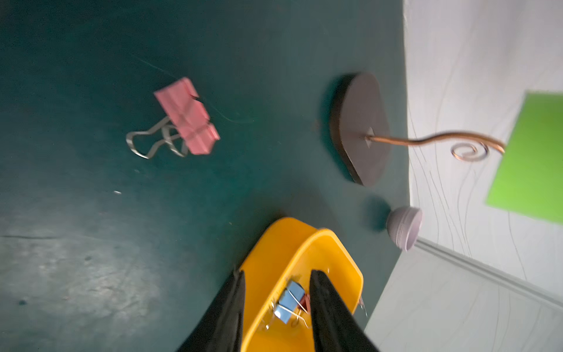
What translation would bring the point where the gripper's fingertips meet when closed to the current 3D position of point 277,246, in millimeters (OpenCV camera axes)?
(-2, 25, 112)

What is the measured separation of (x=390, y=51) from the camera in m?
0.353

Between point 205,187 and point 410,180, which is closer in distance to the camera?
point 205,187

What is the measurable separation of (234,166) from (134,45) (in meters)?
0.113

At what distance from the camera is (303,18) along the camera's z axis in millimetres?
215

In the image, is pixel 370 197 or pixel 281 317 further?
pixel 370 197

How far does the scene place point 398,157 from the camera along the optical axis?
1.632 feet

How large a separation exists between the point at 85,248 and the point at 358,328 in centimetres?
17.9

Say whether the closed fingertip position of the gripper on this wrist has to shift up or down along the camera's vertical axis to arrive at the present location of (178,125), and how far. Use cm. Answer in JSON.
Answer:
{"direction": "up", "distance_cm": 8.3}

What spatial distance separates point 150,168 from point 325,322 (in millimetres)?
152

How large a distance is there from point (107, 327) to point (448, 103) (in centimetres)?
60.8

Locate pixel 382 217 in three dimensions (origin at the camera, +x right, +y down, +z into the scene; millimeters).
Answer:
(273, 115, 517)

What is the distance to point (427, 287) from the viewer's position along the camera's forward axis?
0.666 metres

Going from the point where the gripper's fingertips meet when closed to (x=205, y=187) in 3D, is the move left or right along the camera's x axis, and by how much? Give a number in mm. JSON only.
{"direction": "left", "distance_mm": 69}

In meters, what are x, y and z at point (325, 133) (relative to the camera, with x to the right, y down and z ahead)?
(0.067, -0.050, 0.283)

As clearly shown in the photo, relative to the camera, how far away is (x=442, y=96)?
1.343 ft

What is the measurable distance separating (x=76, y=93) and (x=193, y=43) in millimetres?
82

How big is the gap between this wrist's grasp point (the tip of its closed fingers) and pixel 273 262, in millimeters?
109

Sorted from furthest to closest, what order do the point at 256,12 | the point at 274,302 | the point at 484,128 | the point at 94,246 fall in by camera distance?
the point at 484,128, the point at 274,302, the point at 256,12, the point at 94,246

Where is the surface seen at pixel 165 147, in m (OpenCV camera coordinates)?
(-0.090, -0.017, 0.157)

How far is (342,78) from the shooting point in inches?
11.07

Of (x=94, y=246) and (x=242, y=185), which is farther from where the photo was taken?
(x=242, y=185)

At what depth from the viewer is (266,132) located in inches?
8.49

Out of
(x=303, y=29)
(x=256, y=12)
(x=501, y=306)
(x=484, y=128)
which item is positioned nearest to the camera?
(x=256, y=12)

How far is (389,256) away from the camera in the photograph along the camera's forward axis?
63.4cm

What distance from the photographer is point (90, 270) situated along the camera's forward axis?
14.3 cm

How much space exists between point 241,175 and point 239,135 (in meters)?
0.039
